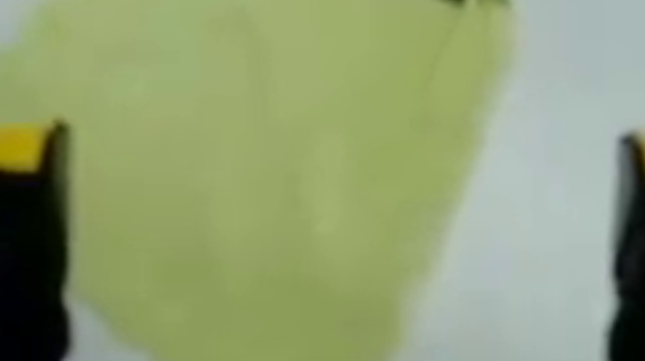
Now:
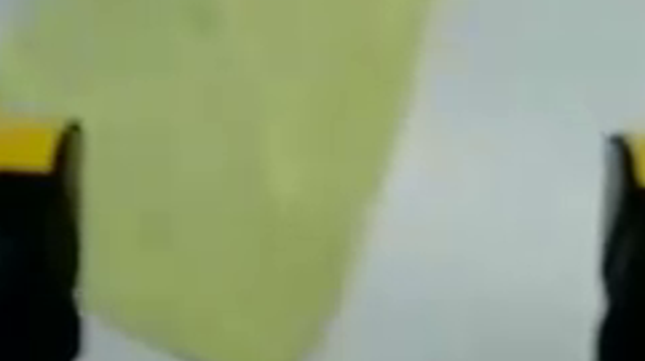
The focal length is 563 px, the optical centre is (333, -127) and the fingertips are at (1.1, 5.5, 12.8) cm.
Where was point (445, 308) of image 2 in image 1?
out of view
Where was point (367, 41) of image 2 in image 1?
[432, 100]
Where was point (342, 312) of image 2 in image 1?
out of view
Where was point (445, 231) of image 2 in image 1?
[496, 306]
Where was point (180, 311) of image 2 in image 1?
[215, 351]
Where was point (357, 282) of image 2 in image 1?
[405, 346]
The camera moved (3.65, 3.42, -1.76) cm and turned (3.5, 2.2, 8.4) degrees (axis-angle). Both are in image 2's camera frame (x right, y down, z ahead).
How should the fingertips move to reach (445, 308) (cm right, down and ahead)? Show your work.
In image 1: out of view, so can't triangulate
Depth: about 14.0 cm
Right of the camera: about 3.6 cm
Down from the camera: about 14.2 cm
Offset = (right, down, depth) - fingertips = (3.6, 14.2, 14.0) - (1.1, 5.5, 12.8) = (2.5, 8.7, 1.2) cm
Is that point where the fingertips would close? no
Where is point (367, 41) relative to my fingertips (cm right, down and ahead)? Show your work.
In image 1: (432, 100)
Lens distortion: too large to triangulate
Depth: about 26.3 cm
Right of the camera: about 1.7 cm
Down from the camera: about 8.1 cm
Offset = (right, down, depth) - fingertips = (1.7, 8.1, 26.3) - (1.1, 5.5, 12.8) = (0.6, 2.6, 13.5) cm
Is that point where the fingertips would close? no
